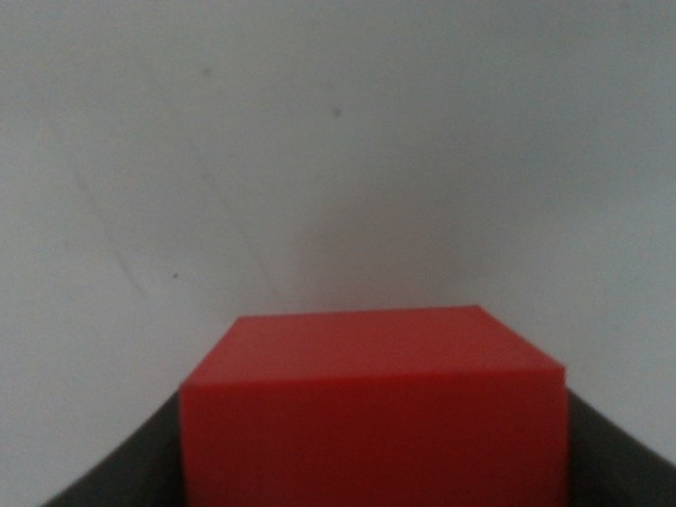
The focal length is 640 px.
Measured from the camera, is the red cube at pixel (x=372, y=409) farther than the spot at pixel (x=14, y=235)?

nope

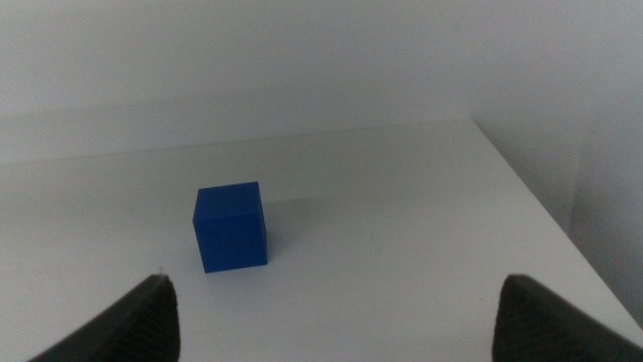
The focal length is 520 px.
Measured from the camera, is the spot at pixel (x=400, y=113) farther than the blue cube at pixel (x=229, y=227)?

yep

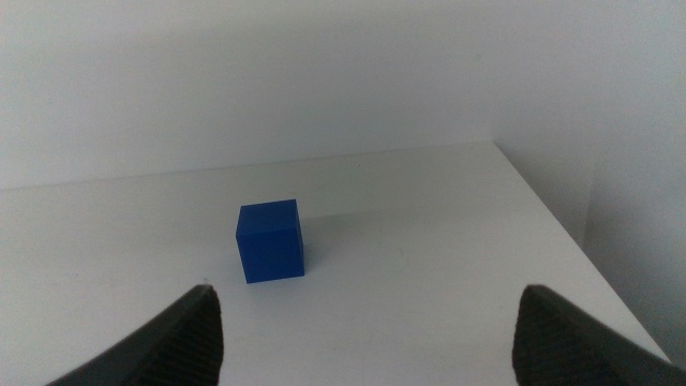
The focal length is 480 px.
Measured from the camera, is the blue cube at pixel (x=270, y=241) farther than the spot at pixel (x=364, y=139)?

nope

